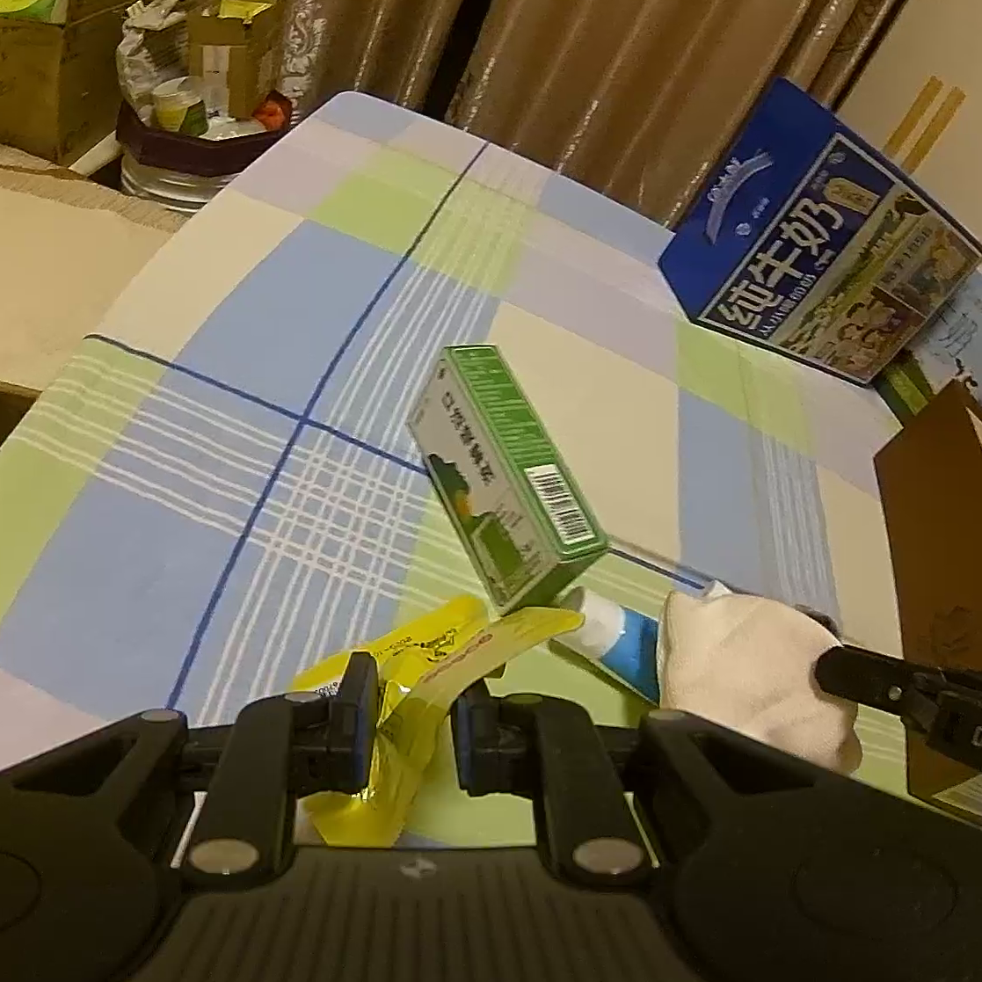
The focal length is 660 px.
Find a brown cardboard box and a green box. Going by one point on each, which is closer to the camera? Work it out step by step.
Brown cardboard box: at (236, 48), depth ≈ 79.7 cm
Green box: at (523, 520), depth ≈ 27.1 cm
Compare the depths: 27.1 < 79.7
Answer: green box
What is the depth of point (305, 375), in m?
0.339
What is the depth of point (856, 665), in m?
0.203
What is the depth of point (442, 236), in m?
0.463
